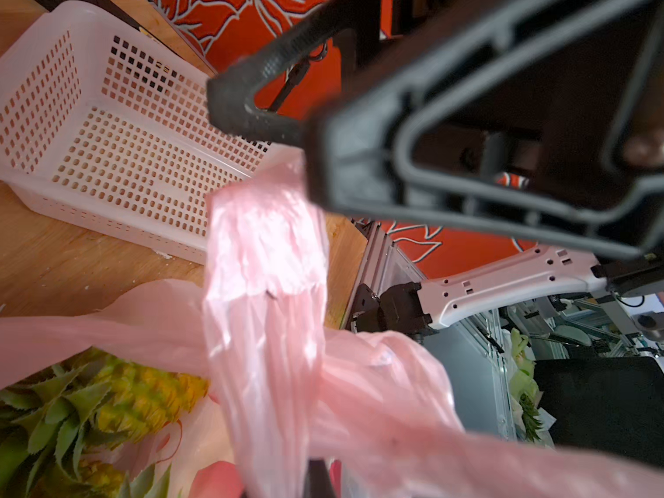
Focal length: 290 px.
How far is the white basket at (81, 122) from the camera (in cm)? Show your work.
Physical size: about 25.5 cm
Edge pixels: (59, 219), (170, 51)
Size in the image = sqrt((170 - 59)^2 + (219 - 51)^2) = 201 px
Depth = focal length * physical size / size in the image = 290 * 25.5 / 201 = 36.8 cm
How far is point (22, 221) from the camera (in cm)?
31.2
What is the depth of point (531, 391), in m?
1.18
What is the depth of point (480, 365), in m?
0.78
